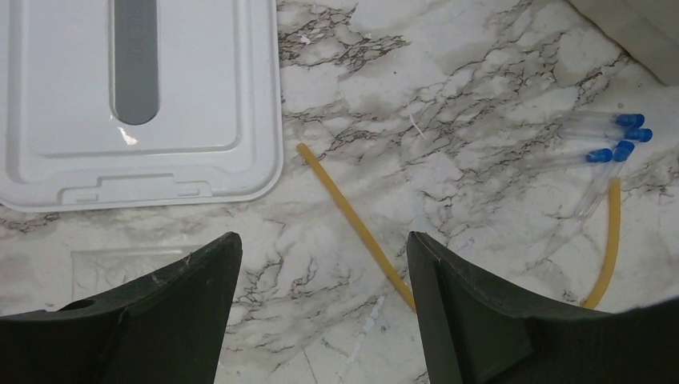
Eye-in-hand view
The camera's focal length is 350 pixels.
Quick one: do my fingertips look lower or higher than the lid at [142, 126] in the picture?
The fingertips are lower in the picture.
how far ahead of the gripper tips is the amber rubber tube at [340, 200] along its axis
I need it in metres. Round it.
0.10 m forward.
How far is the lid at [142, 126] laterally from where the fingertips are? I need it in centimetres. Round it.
Should be 14 cm left.
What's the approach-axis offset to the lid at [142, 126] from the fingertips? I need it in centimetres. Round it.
Still 13 cm.
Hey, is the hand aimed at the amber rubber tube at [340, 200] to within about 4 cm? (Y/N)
N
